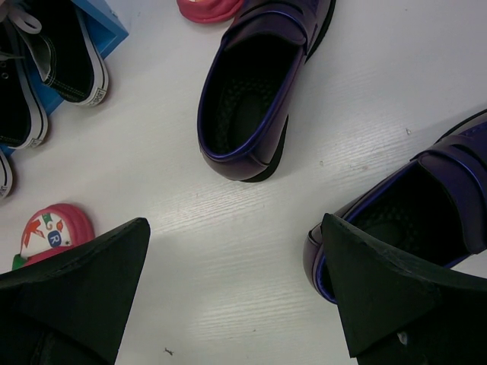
Q1. Where does the dark purple loafer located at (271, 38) lie, in cm, relative to the point between the gripper's closed fingertips? Use camera axes x forward, y left, z up.
A1. (10.8, -2.8, 14.5)

Q2. In the camera's frame, with x forward, y left, z up, what is the (x, y, z) position of the pink flip-flop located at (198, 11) in cm?
A2. (34.3, 5.3, 20.0)

